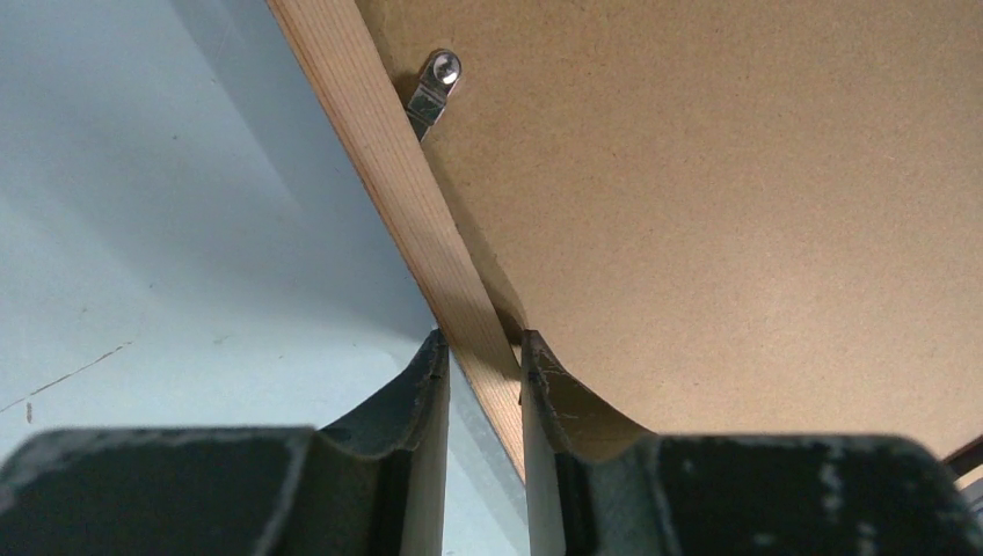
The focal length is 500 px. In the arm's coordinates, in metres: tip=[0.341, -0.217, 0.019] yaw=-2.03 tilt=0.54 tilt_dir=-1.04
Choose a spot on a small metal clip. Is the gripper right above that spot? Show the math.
Small metal clip: at (442, 70)
Where the gripper would land: (484, 334)
Error right in the image ≈ -0.011 m
Error up in the image ≈ 0.075 m
Image right, in the arm's axes = (cos(yaw), sin(yaw)) = (cos(-2.03), sin(-2.03)) = (-0.443, -0.896)
Image up, in the arm's axes = (-sin(yaw), cos(yaw)) = (0.896, -0.443)
Move = error right · image right + error up · image up = -0.011 · (-0.443, -0.896) + 0.075 · (0.896, -0.443) = (0.072, -0.023) m
Target = tip + move = (0.341, -0.217) + (0.072, -0.023) = (0.413, -0.240) m
Distance to move = √(0.072² + (-0.023)²) = 0.076 m
Lined up (within 0.02 m)? 0.076 ≥ 0.02, so no
